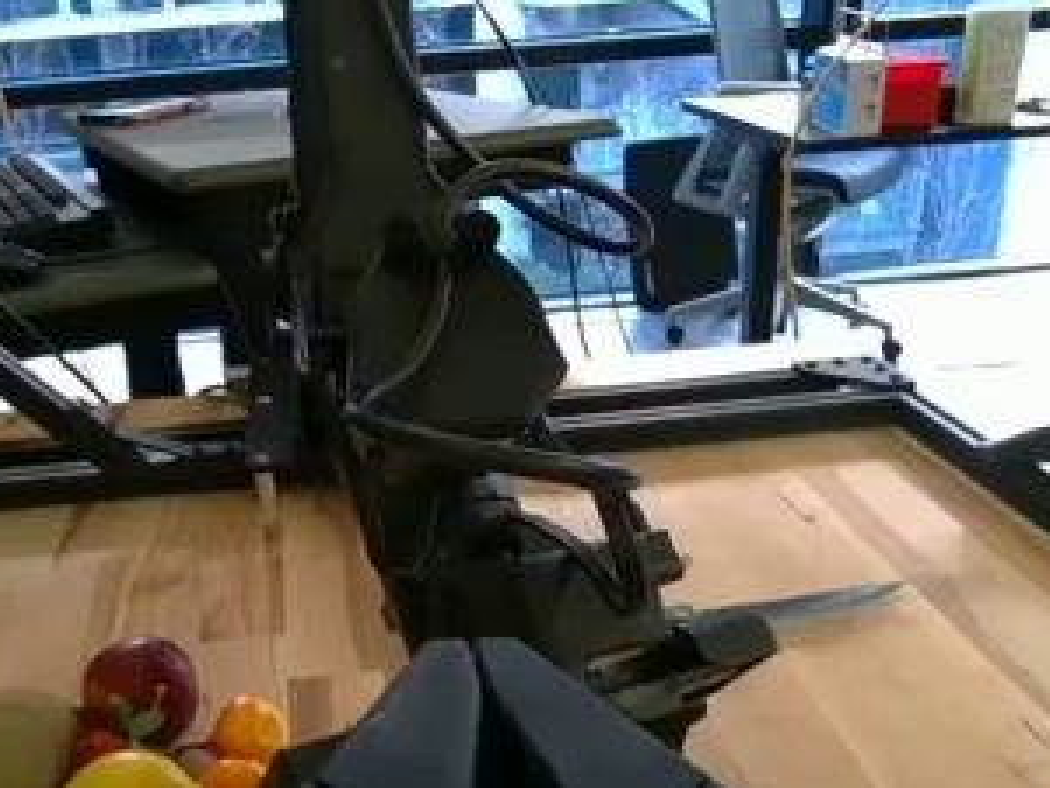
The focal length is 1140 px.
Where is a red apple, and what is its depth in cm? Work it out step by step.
Position in the image: (141, 695)
Endpoints: (84, 680), (197, 699)
Size in pixels = sqrt((197 - 84)**2 + (699 - 680)**2) = 115 px
Physical size ~ 4.7 cm
Distance = focal length * physical size / size in pixels = 1140 * 4.7 / 115 = 46.6 cm
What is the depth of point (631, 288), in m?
3.570
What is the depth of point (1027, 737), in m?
0.448
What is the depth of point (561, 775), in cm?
7.5
